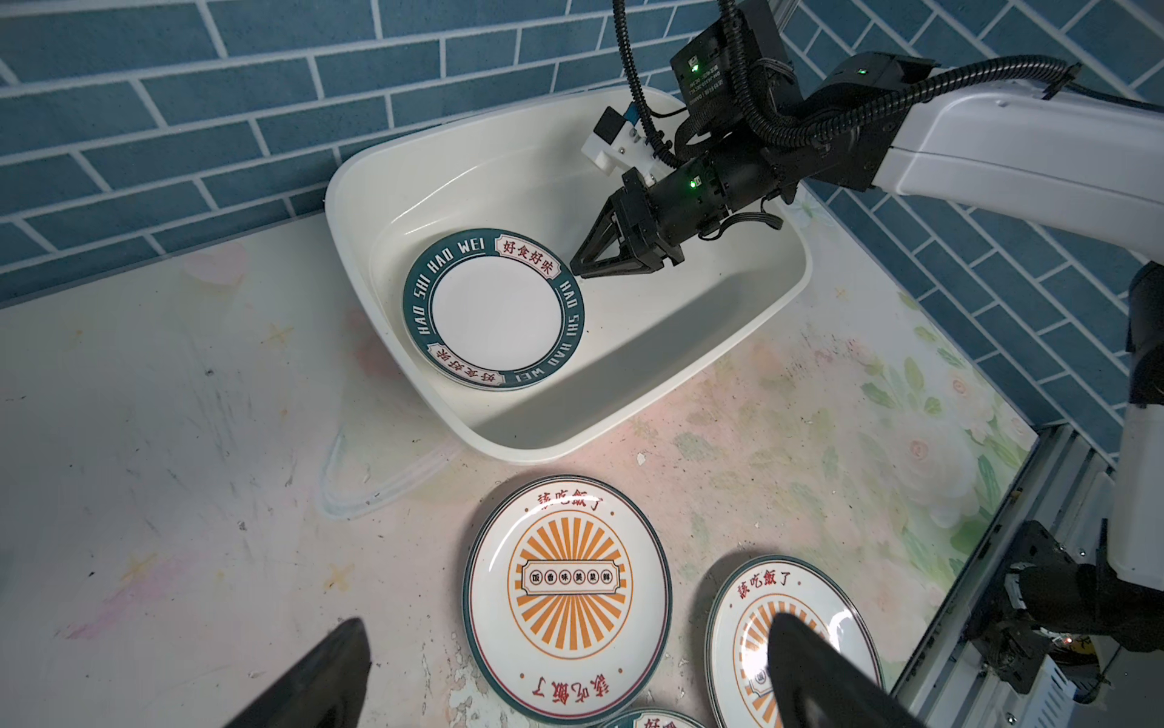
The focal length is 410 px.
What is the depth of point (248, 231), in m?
0.43
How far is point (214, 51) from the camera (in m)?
0.31
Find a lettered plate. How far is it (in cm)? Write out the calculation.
Pixel: (495, 316)
Opposite edges: (404, 309), (583, 309)
Size in the image = 583 − 404 = 179 px
Real size ≈ 17.6 cm
Depth = focal length × real size ÷ size in the image = 410 × 17.6 ÷ 179 = 40.3 cm
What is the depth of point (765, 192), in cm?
33.5
